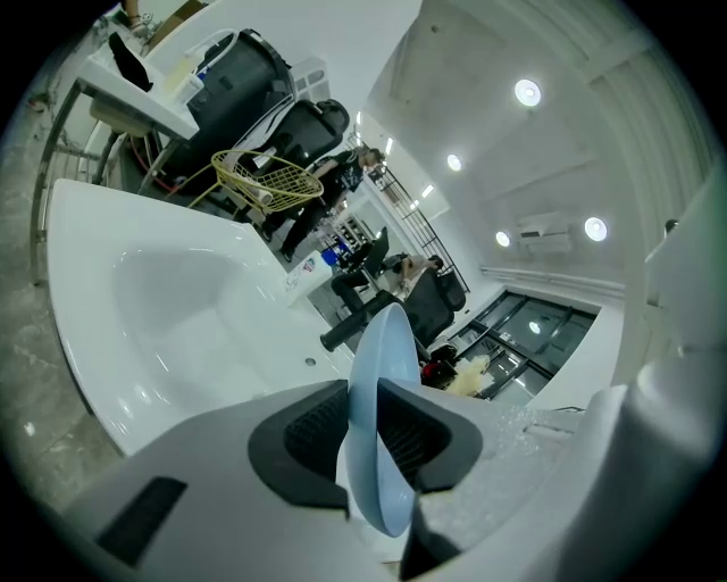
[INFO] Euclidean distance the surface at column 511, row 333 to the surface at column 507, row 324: 40 centimetres
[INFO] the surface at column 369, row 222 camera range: 549 centimetres
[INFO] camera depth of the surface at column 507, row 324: 403 centimetres
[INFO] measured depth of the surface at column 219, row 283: 26 centimetres
